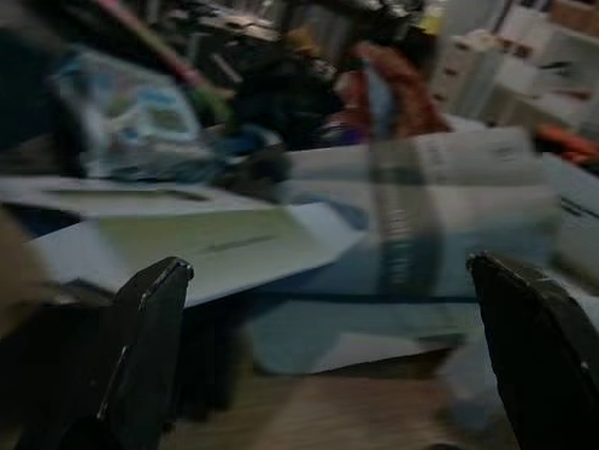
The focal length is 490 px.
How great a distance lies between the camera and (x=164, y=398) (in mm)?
91

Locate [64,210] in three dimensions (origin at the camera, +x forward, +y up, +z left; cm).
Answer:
(15.5, 0.5, 7.4)

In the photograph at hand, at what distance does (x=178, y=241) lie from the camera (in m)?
0.178

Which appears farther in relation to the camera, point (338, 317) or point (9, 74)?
point (338, 317)

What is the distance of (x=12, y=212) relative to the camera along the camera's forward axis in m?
0.145

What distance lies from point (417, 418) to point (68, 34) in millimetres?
290

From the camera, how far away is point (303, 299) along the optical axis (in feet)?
0.878

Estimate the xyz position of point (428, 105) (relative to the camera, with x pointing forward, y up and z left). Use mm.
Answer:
(428, 105, -113)

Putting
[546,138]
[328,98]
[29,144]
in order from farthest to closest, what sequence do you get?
[546,138], [328,98], [29,144]

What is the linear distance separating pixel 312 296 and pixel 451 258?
7.9cm

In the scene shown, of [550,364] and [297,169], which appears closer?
[550,364]

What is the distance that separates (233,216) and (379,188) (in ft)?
0.374

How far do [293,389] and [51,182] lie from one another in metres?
0.129

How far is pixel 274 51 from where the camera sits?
390mm

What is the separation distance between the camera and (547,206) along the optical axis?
286 mm

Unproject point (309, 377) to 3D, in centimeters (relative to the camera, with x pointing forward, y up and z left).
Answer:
(22.1, -6.7, -0.4)

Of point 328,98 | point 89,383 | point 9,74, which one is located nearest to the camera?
point 89,383

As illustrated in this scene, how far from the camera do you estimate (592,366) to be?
7.1 centimetres

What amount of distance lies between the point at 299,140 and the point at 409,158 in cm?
10.7

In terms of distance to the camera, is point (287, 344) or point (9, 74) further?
point (287, 344)

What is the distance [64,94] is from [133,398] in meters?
0.198

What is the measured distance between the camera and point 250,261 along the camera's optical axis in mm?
195

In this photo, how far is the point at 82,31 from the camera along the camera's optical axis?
311 mm
